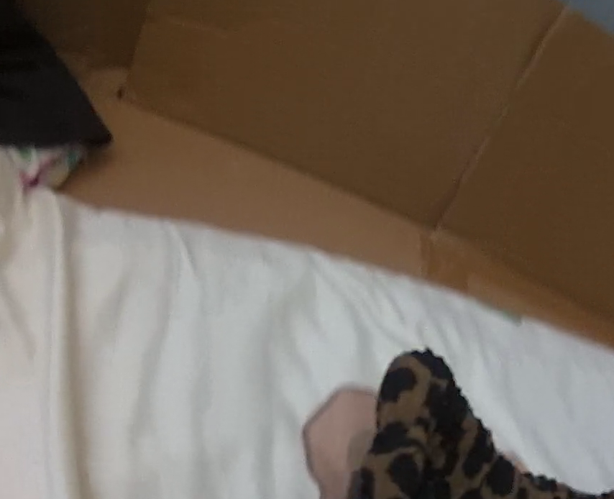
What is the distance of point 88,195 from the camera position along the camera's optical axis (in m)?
0.344

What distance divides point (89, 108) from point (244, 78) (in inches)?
4.92

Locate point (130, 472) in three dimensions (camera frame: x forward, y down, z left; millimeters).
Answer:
(192, 85, 73)

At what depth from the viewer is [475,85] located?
1.249 ft

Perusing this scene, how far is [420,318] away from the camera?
32.1 centimetres

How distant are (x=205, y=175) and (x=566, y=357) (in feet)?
0.996

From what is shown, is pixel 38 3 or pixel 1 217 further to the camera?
pixel 38 3

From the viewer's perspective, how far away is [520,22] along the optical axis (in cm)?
34.6

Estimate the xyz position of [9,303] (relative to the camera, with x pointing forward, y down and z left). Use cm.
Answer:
(22.3, 1.8, 14.1)

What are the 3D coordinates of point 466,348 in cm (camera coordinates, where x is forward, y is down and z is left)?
(31.7, 6.0, -9.9)

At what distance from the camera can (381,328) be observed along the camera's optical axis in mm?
307

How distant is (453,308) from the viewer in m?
0.347

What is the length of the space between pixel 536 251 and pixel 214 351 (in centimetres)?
30.7

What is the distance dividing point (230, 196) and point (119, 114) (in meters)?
0.136

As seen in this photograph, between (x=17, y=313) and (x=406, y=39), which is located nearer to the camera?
(x=17, y=313)

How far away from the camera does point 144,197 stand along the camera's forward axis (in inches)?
14.27

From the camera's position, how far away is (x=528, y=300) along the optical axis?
0.422 meters

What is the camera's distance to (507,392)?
30.0 centimetres

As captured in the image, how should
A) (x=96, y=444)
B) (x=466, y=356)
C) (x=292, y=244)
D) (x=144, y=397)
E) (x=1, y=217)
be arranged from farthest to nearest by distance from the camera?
(x=292, y=244)
(x=466, y=356)
(x=1, y=217)
(x=144, y=397)
(x=96, y=444)

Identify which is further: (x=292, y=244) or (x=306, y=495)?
(x=292, y=244)

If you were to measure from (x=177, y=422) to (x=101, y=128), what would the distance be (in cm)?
25.1

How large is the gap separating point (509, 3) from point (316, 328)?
0.271 m

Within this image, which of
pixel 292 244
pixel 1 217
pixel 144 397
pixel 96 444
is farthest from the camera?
pixel 292 244
